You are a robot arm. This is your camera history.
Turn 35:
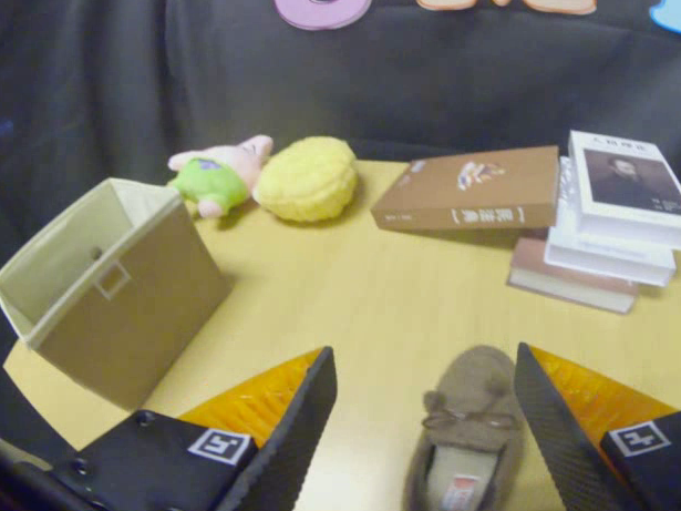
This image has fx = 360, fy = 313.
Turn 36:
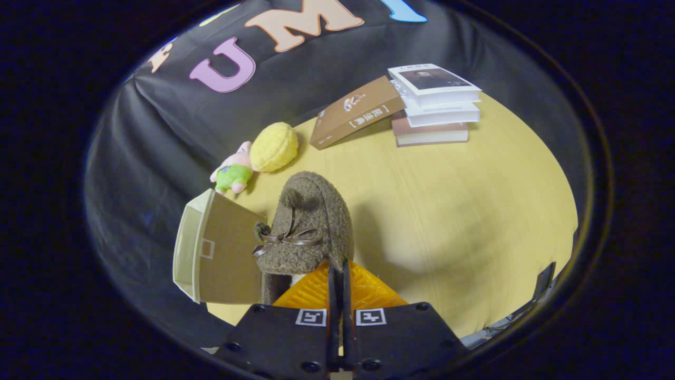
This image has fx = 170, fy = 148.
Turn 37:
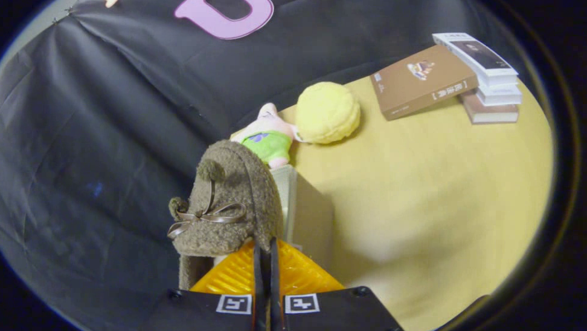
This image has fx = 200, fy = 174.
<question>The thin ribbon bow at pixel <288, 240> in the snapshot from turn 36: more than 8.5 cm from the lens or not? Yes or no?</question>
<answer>Yes</answer>
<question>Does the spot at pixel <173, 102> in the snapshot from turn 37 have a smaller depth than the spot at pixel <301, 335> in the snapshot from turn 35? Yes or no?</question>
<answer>No</answer>
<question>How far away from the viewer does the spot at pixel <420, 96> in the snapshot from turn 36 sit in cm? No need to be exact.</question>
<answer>25 cm</answer>
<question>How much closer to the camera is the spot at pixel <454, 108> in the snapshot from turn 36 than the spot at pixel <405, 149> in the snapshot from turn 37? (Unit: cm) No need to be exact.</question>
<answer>14 cm</answer>
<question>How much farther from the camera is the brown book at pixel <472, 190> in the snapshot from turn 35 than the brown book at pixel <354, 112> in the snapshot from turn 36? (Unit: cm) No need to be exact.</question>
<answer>9 cm</answer>
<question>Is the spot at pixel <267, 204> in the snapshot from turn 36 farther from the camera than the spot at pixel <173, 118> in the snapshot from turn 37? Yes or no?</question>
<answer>No</answer>
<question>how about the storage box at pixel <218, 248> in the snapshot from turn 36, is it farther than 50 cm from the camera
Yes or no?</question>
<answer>No</answer>
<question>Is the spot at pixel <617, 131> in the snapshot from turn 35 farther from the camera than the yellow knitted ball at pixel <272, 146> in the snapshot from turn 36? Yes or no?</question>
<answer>Yes</answer>
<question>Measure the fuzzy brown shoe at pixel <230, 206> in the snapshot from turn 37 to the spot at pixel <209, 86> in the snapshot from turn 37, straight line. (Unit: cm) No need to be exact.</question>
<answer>76 cm</answer>
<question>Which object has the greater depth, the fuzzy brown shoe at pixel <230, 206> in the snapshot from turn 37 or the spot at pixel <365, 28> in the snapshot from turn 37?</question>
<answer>The spot at pixel <365, 28> in the snapshot from turn 37</answer>
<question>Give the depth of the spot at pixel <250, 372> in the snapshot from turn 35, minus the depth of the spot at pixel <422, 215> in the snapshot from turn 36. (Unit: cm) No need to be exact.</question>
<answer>13 cm</answer>
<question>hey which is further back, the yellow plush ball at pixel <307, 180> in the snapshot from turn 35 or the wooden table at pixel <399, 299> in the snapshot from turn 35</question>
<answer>The yellow plush ball</answer>
